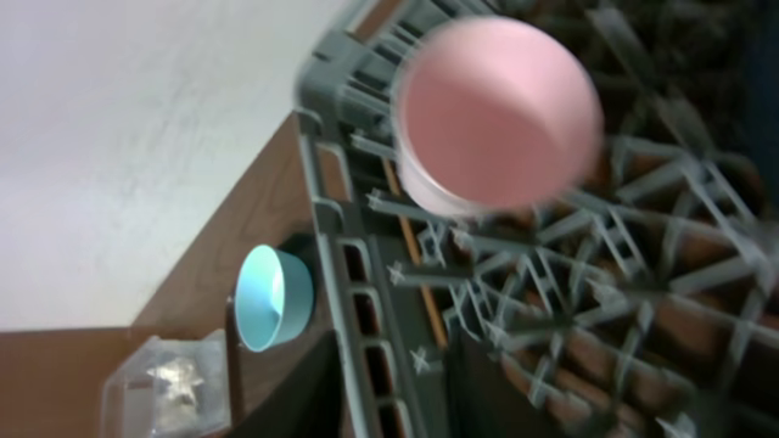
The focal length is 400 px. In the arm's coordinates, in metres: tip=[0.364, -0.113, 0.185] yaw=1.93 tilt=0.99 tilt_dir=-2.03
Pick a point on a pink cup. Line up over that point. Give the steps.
Pink cup: pixel (499, 114)
Going straight down, the gripper lands at: (625, 332)
Offset right in the picture ≈ -0.002 m
Offset up in the picture ≈ 0.091 m
Picture right, in the arm's axes = (cos(yaw), sin(yaw)) = (cos(1.93), sin(1.93)) = (-0.352, 0.936)
Picture up, in the arm's axes = (-sin(yaw), cos(yaw)) = (-0.936, -0.352)
Move = offset right · picture right + offset up · picture up = -0.002 · (-0.352, 0.936) + 0.091 · (-0.936, -0.352) = (-0.084, -0.034) m
New position = tip + move = (0.364, -0.113) + (-0.084, -0.034) = (0.280, -0.147) m
Distance to move = √((-0.084)² + (-0.034)²) = 0.091 m
Already lined up (within 0.02 m)? 0.091 ≥ 0.02, so no
